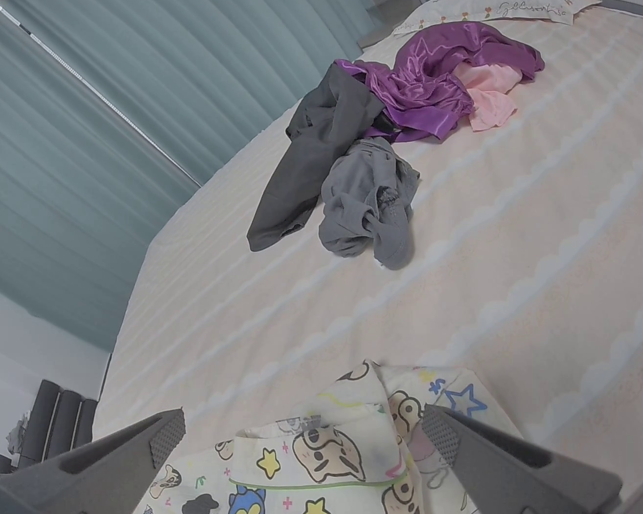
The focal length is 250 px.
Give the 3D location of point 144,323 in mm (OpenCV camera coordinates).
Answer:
(-457, 162, 547)

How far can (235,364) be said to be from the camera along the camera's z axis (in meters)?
0.27

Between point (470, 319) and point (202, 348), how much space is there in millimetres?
338

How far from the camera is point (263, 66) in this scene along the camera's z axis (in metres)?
1.18

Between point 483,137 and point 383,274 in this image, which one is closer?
point 383,274

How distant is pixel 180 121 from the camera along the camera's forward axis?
1.16 m

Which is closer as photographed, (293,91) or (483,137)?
(483,137)

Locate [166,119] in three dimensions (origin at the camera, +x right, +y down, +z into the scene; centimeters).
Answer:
(-80.0, -76.0, 112.8)

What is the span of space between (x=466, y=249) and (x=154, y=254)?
3.673 feet

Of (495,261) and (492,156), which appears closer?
(495,261)

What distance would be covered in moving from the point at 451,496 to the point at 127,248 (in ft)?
6.20

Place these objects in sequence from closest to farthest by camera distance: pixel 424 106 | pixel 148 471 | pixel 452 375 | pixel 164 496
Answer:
pixel 148 471, pixel 452 375, pixel 164 496, pixel 424 106

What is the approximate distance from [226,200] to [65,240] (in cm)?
146.8

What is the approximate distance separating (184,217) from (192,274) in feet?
1.87

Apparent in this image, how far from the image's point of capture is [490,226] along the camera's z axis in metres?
0.20

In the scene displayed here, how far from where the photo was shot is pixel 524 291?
155mm

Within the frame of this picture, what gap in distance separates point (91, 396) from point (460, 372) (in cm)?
240.3

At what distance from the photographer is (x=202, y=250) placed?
0.57 m

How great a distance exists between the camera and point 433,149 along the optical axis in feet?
1.02

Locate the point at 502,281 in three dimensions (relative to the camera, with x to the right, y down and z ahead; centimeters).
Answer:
(13.6, 1.5, 16.9)

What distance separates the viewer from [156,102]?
3.492 feet

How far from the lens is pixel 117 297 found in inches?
60.54

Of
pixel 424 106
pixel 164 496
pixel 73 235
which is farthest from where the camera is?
pixel 73 235
